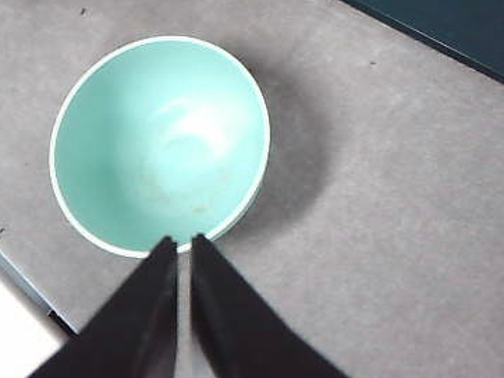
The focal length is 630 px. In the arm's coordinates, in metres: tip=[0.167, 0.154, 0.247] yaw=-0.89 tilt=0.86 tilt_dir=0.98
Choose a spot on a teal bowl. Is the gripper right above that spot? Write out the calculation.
Teal bowl: pixel (159, 145)
Where the gripper would land: (324, 348)
Error right in the image ~ -0.088 m
Error up in the image ~ 0.116 m
Image right, in the arm's axes = (cos(yaw), sin(yaw)) = (cos(-0.89), sin(-0.89)) = (0.629, -0.777)
Image up, in the arm's axes = (-sin(yaw), cos(yaw)) = (0.777, 0.629)
Move = error right * image right + error up * image up = -0.088 * (0.629, -0.777) + 0.116 * (0.777, 0.629) = (0.035, 0.141) m
Target = tip + move = (0.167, 0.154) + (0.035, 0.141) = (0.202, 0.295) m
Length of the move = sqrt(0.035**2 + 0.141**2) = 0.145 m
Lined up (within 0.02 m)? 0.145 >= 0.02, so no
